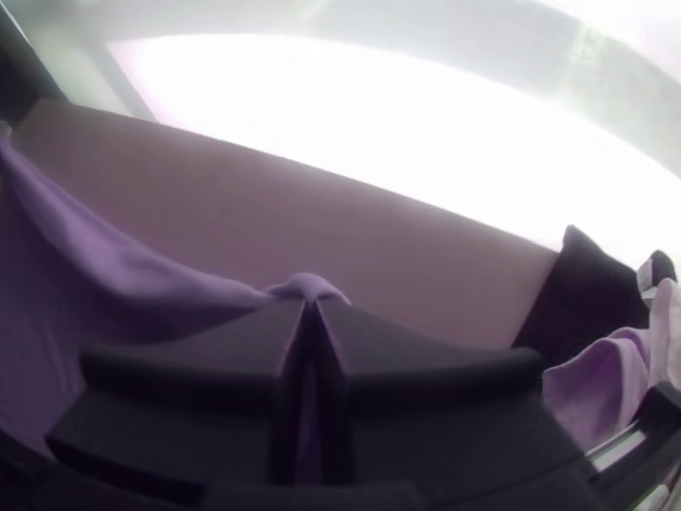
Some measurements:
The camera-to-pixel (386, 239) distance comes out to twenty-five centimetres.
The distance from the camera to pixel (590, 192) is twenty-seven centimetres.
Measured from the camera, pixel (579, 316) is twenty centimetres away.
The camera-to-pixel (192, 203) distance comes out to twenty-eight centimetres.
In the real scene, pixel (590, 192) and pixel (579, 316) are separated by sixteen centimetres, point to point.
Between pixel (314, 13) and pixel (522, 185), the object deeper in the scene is pixel (522, 185).
